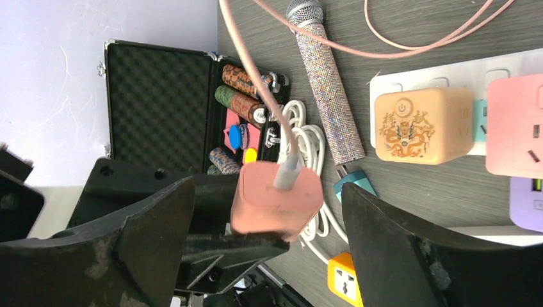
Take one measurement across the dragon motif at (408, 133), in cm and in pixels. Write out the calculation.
Actual size ≈ 4.2 cm
Opposite edges: (379, 133), (433, 133)
Apparent size = 433 − 379 = 54 px
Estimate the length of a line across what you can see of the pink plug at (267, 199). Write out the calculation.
Actual size ≈ 4.1 cm
Opposite edges: (236, 194), (319, 208)
Apparent size = √((319 − 236)² + (208 − 194)²) = 84 px
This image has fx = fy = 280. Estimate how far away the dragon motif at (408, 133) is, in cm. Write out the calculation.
Distance = focal length × actual size ÷ apparent size = 280 × 4.2 ÷ 54 = 21.8 cm
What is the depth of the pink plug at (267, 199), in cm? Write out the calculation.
Distance = focal length × actual size ÷ apparent size = 280 × 4.1 ÷ 84 = 13.7 cm
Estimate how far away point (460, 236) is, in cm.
7.4
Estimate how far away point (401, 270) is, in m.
0.078
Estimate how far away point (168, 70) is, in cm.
56.3
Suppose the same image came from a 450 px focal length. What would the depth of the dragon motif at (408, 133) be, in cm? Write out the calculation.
Distance = focal length × actual size ÷ apparent size = 450 × 4.2 ÷ 54 = 35.0 cm
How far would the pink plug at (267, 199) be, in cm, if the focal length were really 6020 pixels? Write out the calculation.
Distance = focal length × actual size ÷ apparent size = 6020 × 4.1 ÷ 84 = 293.8 cm
